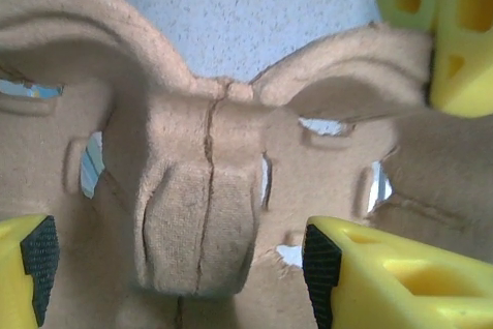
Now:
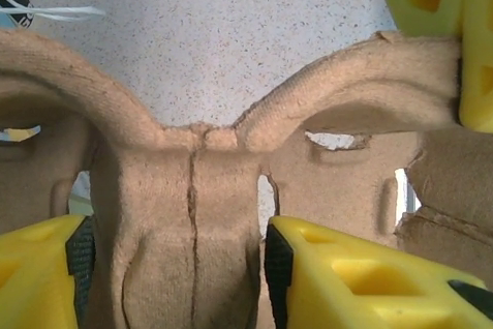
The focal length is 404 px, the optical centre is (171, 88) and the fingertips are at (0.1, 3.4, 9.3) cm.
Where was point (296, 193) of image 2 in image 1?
[286, 171]
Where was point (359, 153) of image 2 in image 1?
[343, 140]
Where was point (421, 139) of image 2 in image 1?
[396, 135]
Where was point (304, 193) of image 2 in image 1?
[293, 172]
